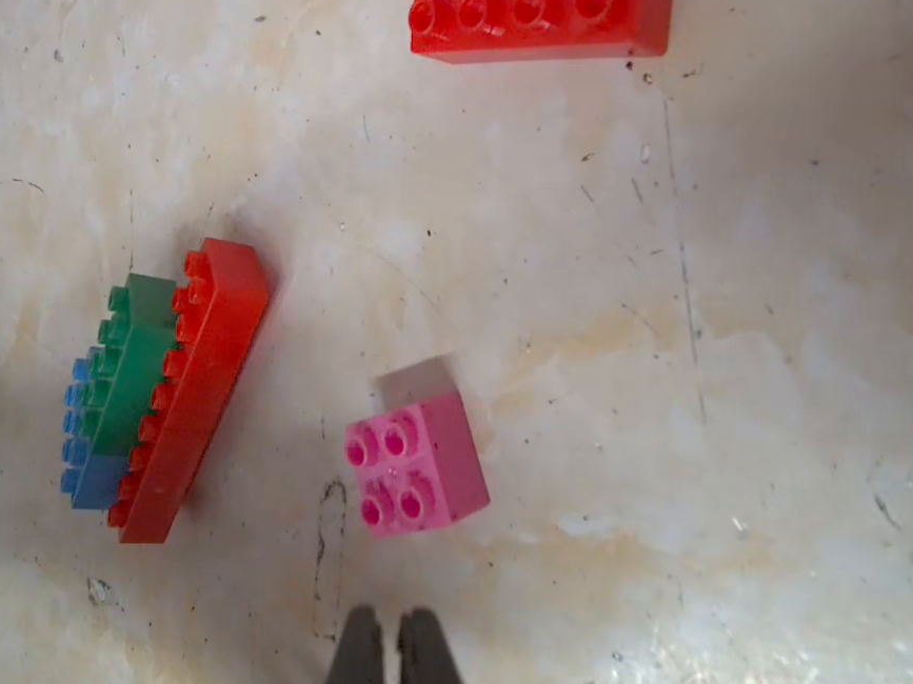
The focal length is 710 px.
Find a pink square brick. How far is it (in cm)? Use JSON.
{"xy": [411, 451], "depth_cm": 20.0}
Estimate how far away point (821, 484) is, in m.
0.151
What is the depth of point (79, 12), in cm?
37.9
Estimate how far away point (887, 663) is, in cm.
14.4
